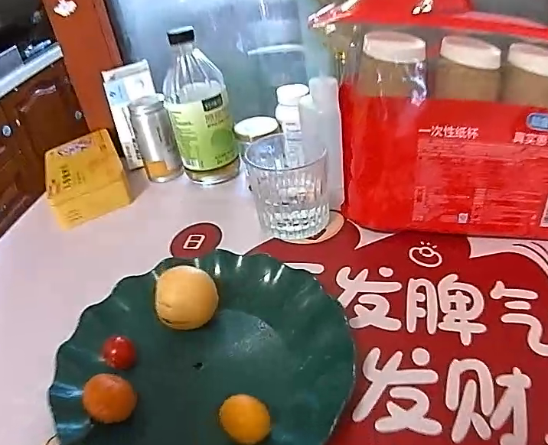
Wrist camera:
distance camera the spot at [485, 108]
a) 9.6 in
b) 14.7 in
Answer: b
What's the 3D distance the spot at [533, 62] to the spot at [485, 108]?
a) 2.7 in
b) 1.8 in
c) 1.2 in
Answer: a
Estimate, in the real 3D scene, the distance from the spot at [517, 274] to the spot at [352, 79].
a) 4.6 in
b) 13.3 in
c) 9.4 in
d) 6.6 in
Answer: c
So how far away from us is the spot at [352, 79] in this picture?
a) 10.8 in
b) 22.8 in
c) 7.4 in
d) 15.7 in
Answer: d
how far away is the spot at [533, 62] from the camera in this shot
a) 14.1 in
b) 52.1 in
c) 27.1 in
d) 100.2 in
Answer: a
